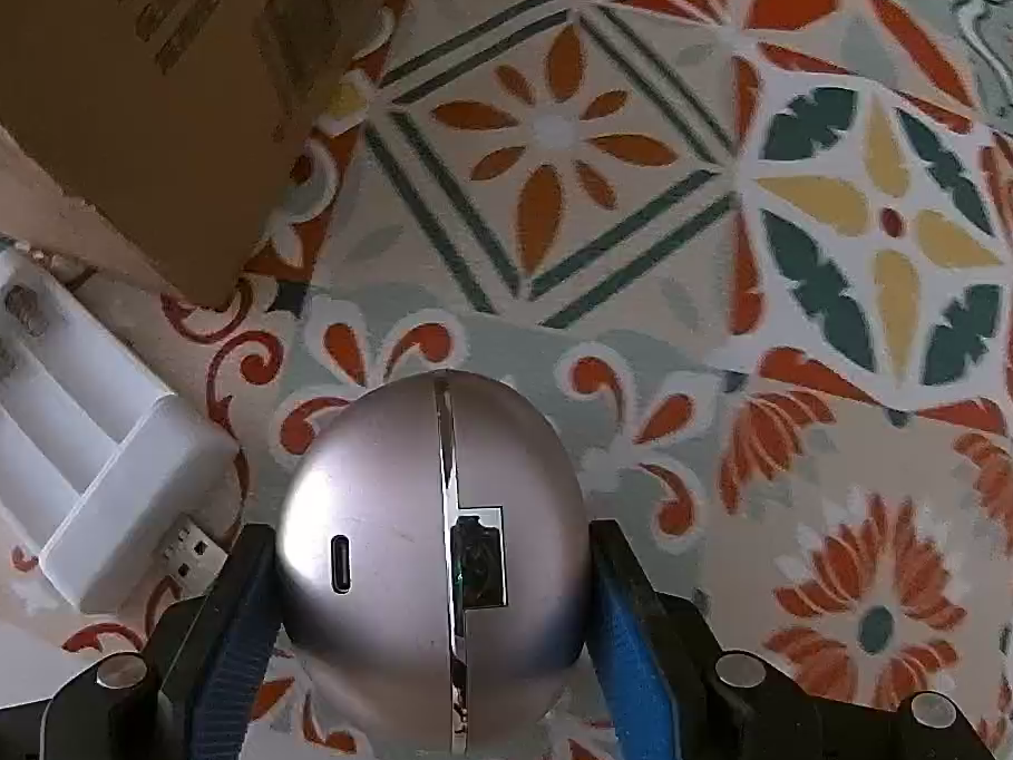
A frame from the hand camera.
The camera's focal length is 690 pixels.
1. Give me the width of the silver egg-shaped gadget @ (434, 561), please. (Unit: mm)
approximately 48 millimetres
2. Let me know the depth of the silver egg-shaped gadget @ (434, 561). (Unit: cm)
approximately 9.6 centimetres
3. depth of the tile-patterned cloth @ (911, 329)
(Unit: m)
approximately 0.135 metres
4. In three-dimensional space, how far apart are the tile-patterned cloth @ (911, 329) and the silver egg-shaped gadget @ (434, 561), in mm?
approximately 126 millimetres
